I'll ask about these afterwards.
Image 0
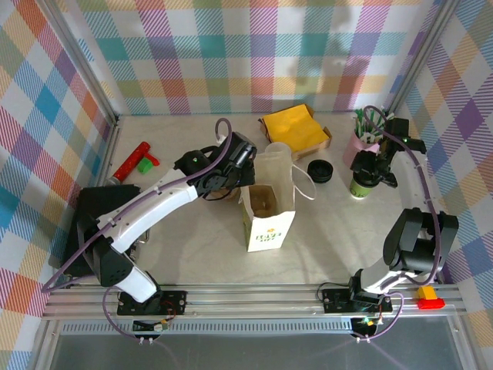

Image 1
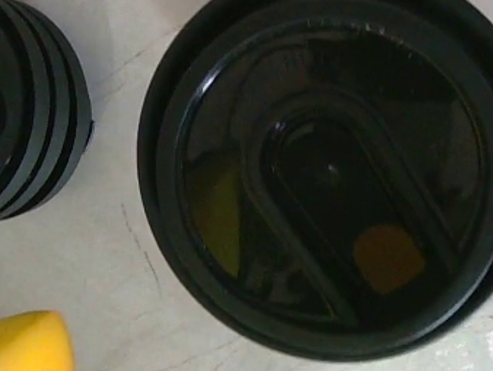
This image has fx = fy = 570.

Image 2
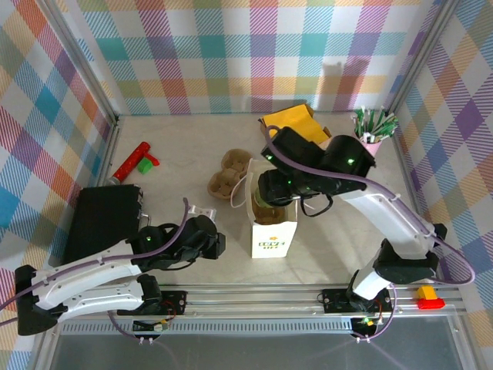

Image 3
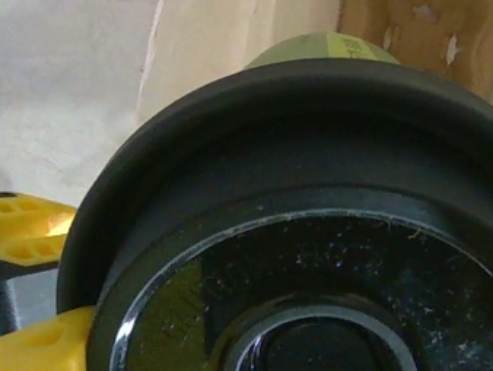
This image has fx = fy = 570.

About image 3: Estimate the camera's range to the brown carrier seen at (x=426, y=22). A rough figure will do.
Roughly 376 mm
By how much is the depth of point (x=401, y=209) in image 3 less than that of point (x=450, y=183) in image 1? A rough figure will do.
39 mm
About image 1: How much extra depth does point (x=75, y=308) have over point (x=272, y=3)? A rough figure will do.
Roughly 166 mm
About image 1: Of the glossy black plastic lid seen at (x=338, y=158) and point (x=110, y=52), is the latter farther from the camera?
Yes
